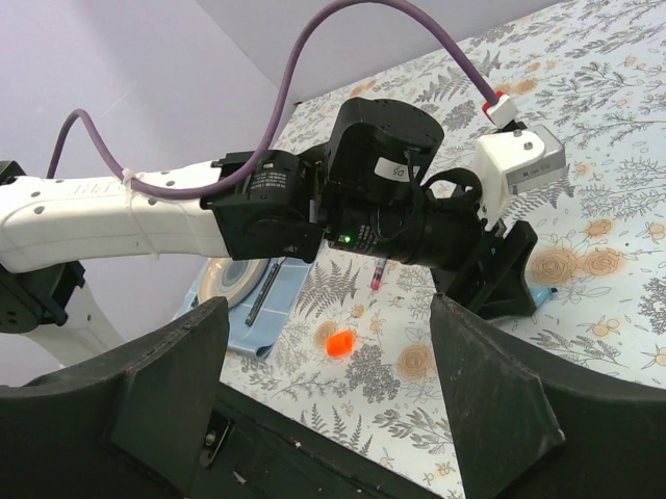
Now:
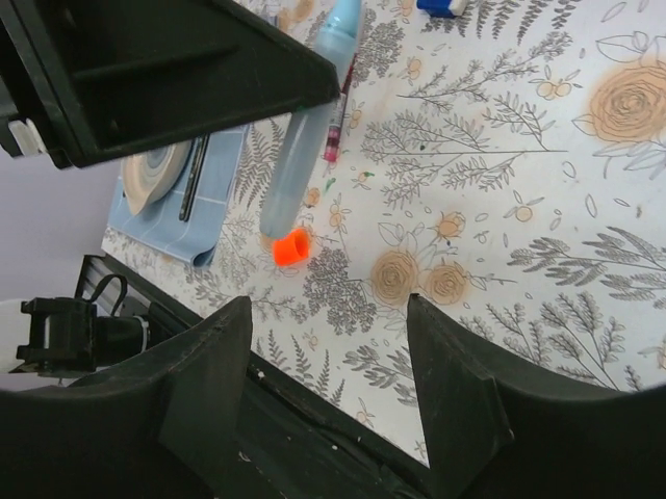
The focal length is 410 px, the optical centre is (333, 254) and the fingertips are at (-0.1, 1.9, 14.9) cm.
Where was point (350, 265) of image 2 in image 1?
[383, 355]
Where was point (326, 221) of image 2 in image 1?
[367, 327]
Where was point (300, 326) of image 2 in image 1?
[340, 399]
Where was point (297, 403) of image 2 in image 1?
[328, 465]
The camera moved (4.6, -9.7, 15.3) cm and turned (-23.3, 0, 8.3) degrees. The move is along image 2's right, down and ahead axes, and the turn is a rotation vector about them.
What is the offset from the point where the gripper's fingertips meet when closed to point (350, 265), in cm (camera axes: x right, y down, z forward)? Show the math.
Match in image 1: (383, 355)
Lens distortion: small
Corrected for the turn = (383, 355) rotated by (23.3, 0, -8.3) degrees = (384, 178)
Shift in y = 178 - 265 = -87 px
Pixels from centre = 178 - 254 = -76 px
Depth = (focal length * move down - pixels from centre * move ahead) / shift = (410 * (-9.7) - (-76) * 15.3) / (-87) = (-3977 - (-1162.8)) / (-87) = -2814.2 / (-87) = 32.3 cm
Right of the camera = (x - centre x) * depth / focal length = (350 - 333) * 32.3 / 410 = 1.3 cm
Down from the camera = (y - centre y) * depth / focal length = (265 - 254) * 32.3 / 410 = 0.9 cm
Offset = (right, down, depth) - fingertips = (1.3, 0.9, 32.3) - (-0.1, 1.9, 14.9) = (1.4, -1.0, 17.4) cm
Between the fingers? no
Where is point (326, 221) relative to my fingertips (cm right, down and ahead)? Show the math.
Match in image 1: (367, 327)
Lens distortion: small
Corrected for the turn = (367, 327) rotated by (23.3, 0, -8.3) degrees = (365, 153)
Shift in y = 153 - 221 = -68 px
Pixels from centre = 153 - 254 = -101 px
Depth = (focal length * move down - pixels from centre * move ahead) / shift = (410 * (-9.7) - (-101) * 15.3) / (-68) = (-3977 - (-1545.3)) / (-68) = -2431.7 / (-68) = 35.8 cm
Right of the camera = (x - centre x) * depth / focal length = (326 - 333) * 35.8 / 410 = -0.6 cm
Down from the camera = (y - centre y) * depth / focal length = (221 - 254) * 35.8 / 410 = -2.9 cm
Offset = (right, down, depth) - fingertips = (-0.6, -2.9, 35.8) - (-0.1, 1.9, 14.9) = (-0.5, -4.8, 20.9) cm
Between the fingers? no
